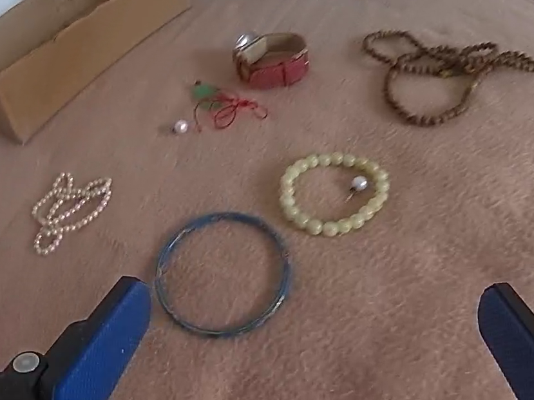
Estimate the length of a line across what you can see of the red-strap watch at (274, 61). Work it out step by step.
Actual span ≈ 5.6 cm
Opposite edges: (234, 61), (308, 61)
Apparent span = 308 - 234 = 74 px
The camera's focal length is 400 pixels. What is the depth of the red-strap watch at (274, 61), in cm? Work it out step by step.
Depth = focal length * actual span / apparent span = 400 * 5.6 / 74 = 30.3 cm
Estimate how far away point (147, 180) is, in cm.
23.2
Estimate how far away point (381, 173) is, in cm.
22.6
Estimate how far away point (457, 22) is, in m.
0.36
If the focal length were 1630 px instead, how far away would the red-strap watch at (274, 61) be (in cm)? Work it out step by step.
Depth = focal length * actual span / apparent span = 1630 * 5.6 / 74 = 123.4 cm
